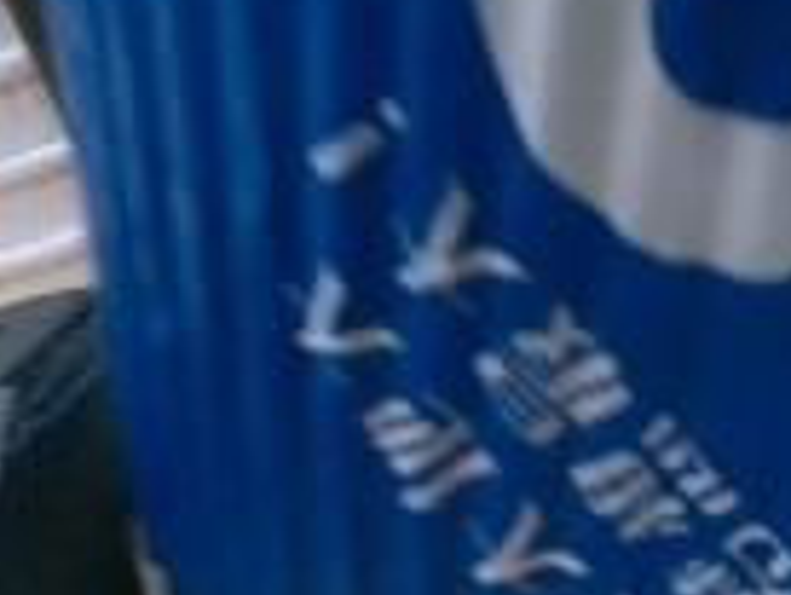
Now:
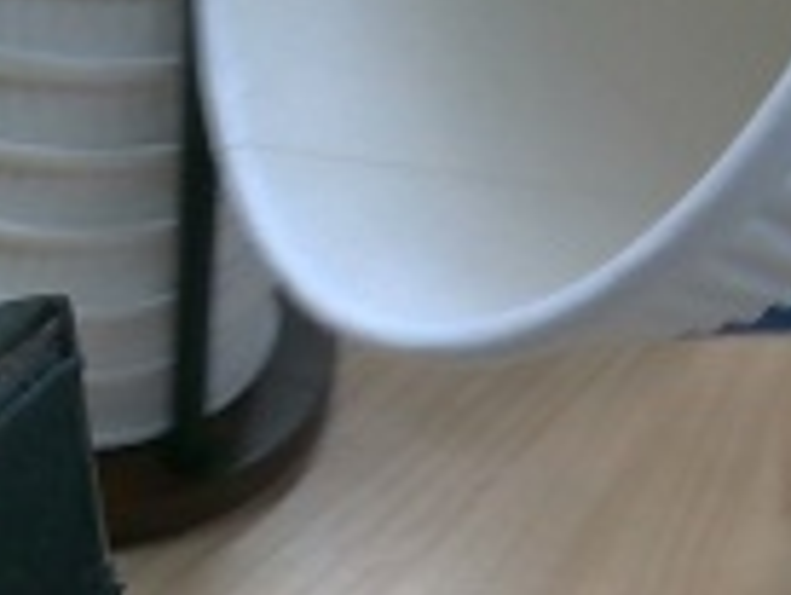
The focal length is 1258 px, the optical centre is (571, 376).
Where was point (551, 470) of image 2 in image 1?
hidden
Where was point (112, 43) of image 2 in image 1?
out of view
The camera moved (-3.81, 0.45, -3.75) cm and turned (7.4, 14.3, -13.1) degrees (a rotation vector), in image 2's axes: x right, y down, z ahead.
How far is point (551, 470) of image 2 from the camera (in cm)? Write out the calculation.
Match in image 1: hidden, so can't triangulate
Depth ≈ 26.7 cm
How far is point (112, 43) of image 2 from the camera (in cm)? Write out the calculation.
Match in image 1: out of view, so can't triangulate
Depth ≈ 17.8 cm
